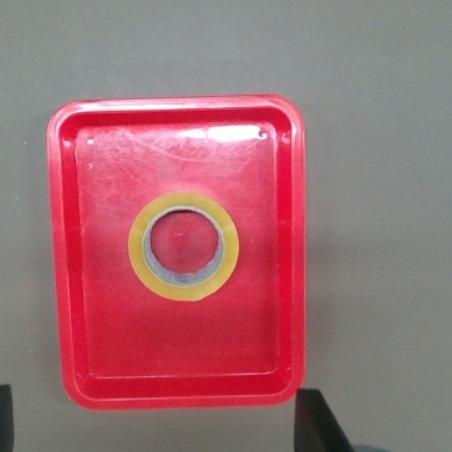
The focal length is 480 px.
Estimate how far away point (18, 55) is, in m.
0.51
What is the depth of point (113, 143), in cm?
52.1
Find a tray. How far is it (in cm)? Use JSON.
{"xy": [87, 348], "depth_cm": 54.6}
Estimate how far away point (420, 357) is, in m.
0.55
